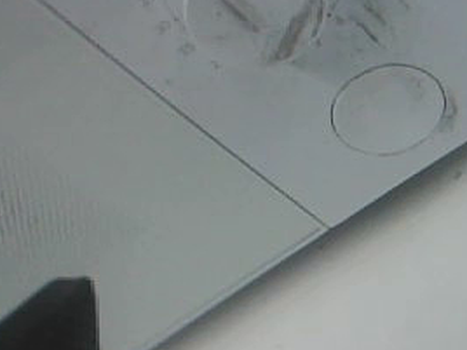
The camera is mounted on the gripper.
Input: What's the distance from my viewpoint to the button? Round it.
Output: The depth is 27 centimeters.
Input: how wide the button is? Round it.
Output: Close to 4 centimeters.
